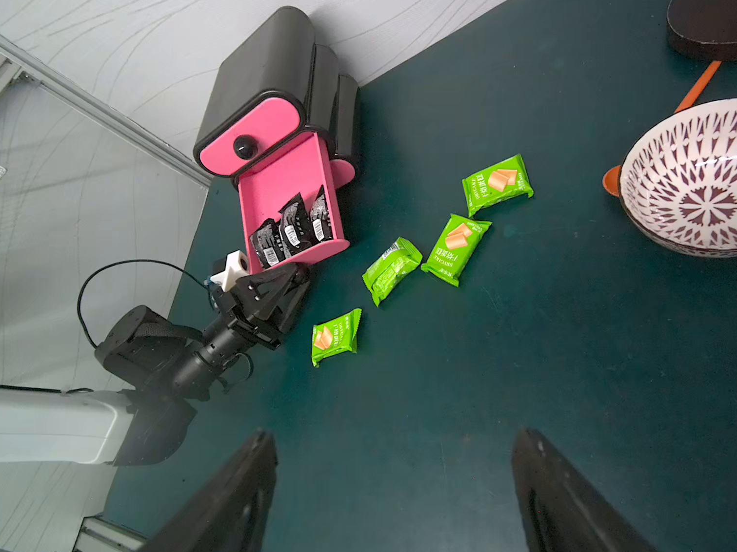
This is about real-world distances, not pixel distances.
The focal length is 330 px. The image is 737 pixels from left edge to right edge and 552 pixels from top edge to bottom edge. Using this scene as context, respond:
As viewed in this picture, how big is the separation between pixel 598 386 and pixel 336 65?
569 mm

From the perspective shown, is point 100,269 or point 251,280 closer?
point 251,280

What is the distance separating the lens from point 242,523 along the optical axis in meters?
0.086

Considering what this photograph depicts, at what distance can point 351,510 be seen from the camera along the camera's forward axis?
347 mm

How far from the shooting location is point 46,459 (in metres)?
0.335

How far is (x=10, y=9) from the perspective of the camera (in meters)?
0.635

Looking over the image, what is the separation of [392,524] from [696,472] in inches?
9.63

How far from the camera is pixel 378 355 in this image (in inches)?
15.56

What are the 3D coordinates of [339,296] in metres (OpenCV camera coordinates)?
(-0.039, 0.027, 0.467)

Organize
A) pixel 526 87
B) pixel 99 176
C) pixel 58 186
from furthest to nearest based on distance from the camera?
pixel 99 176 → pixel 58 186 → pixel 526 87

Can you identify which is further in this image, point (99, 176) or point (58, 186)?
point (99, 176)

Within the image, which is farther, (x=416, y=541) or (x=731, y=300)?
(x=416, y=541)

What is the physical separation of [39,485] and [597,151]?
101.2cm

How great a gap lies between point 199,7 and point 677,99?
0.733 m

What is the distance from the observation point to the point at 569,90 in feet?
1.238

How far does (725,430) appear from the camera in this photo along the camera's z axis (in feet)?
0.701

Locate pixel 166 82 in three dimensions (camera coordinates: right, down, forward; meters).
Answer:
(-0.438, -0.395, 0.730)

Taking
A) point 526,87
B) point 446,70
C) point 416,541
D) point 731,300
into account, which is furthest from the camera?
point 446,70

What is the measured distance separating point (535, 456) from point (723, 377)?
25.1 centimetres

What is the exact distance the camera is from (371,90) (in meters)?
0.623

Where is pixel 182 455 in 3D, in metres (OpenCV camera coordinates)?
(-0.289, 0.262, 0.538)

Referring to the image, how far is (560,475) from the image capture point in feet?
0.250

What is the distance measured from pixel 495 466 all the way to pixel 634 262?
0.208 metres
